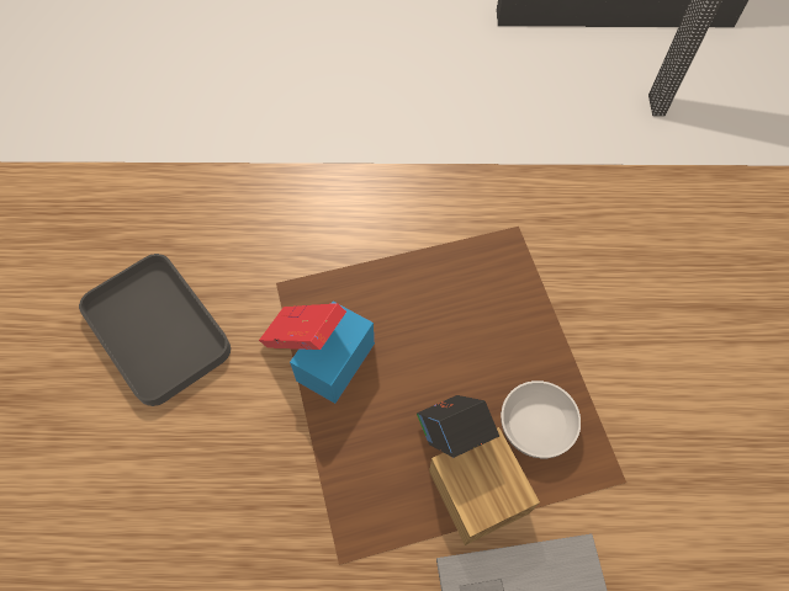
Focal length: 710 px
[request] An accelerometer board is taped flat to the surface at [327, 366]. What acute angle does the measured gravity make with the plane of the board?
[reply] 90 deg
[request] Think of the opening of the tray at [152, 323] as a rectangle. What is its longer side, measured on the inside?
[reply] 162 millimeters
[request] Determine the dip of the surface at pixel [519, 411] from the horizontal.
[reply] 2 deg
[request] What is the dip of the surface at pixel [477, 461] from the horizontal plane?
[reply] 0 deg
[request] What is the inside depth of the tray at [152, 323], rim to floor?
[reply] 15 millimeters
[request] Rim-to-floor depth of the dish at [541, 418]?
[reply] 19 millimeters
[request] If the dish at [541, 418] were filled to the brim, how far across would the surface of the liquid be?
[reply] 81 millimeters
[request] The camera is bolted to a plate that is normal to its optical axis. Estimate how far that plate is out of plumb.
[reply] 63 deg
